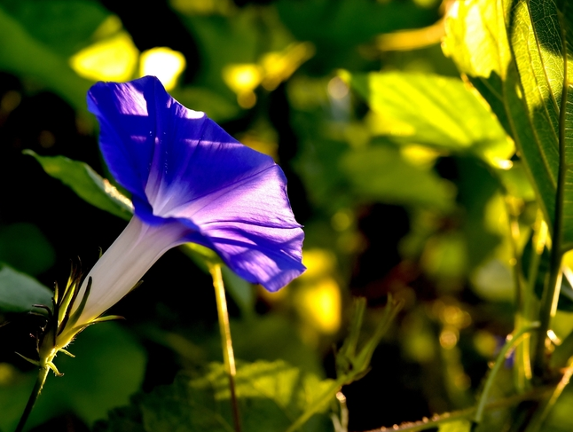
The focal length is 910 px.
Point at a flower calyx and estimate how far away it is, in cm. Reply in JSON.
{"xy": [63, 321], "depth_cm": 16.4}
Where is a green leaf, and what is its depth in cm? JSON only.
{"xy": [435, 113], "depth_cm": 23.1}
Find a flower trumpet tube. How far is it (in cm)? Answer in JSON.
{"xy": [186, 193], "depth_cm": 17.8}
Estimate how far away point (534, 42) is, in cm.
17.7
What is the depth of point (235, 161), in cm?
17.8
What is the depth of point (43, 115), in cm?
26.1
